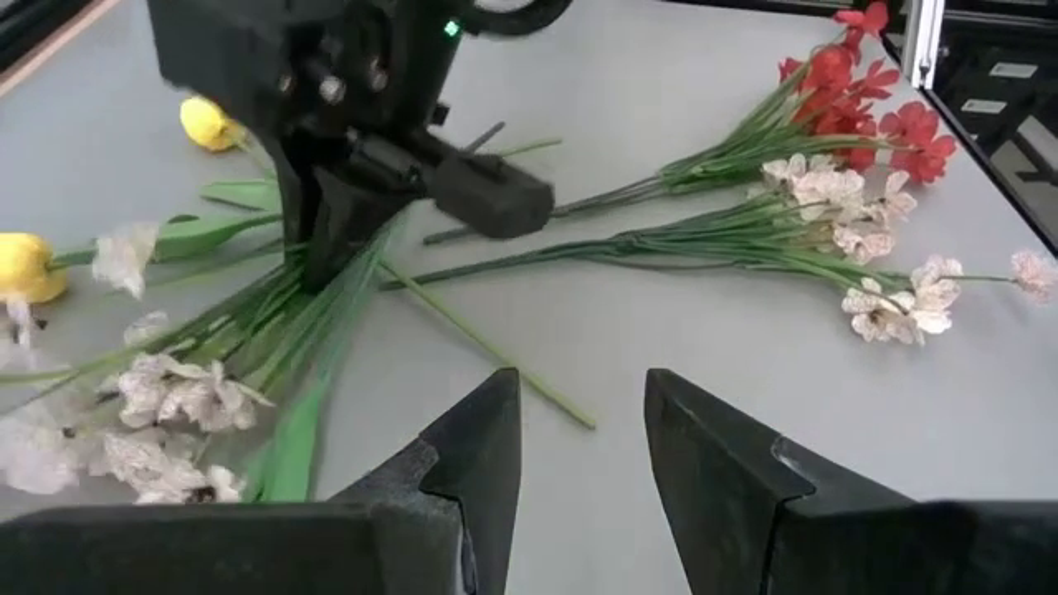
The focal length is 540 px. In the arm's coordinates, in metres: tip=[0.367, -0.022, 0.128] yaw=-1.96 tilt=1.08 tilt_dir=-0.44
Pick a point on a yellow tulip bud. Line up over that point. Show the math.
Yellow tulip bud: at (30, 281)
Where the gripper would land: (530, 573)
Offset right in the image ≈ -0.236 m
Offset up in the image ≈ 0.114 m
Image right, in the arm's axes = (cos(yaw), sin(yaw)) = (cos(-1.96), sin(-1.96)) = (-0.379, -0.925)
Image up, in the arm's axes = (-sin(yaw), cos(yaw)) = (0.925, -0.379)
Move = offset right × image right + offset up × image up = -0.236 × (-0.379, -0.925) + 0.114 × (0.925, -0.379) = (0.195, 0.175) m
Target = tip + move = (0.367, -0.022) + (0.195, 0.175) = (0.562, 0.153) m
Distance to move = √(0.195² + 0.175²) = 0.262 m
Lined up before the move (within 0.02 m)? 0.262 ≥ 0.02, so no
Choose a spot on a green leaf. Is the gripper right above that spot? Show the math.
Green leaf: at (252, 195)
Where the gripper would land: (530, 573)
Offset right in the image ≈ -0.166 m
Offset up in the image ≈ 0.196 m
Image right, in the arm's axes = (cos(yaw), sin(yaw)) = (cos(-1.96), sin(-1.96)) = (-0.379, -0.925)
Image up, in the arm's axes = (-sin(yaw), cos(yaw)) = (0.925, -0.379)
Move = offset right × image right + offset up × image up = -0.166 × (-0.379, -0.925) + 0.196 × (0.925, -0.379) = (0.244, 0.079) m
Target = tip + move = (0.367, -0.022) + (0.244, 0.079) = (0.611, 0.057) m
Distance to move = √(0.244² + 0.079²) = 0.256 m
Lined up (within 0.02 m)? 0.256 ≥ 0.02, so no
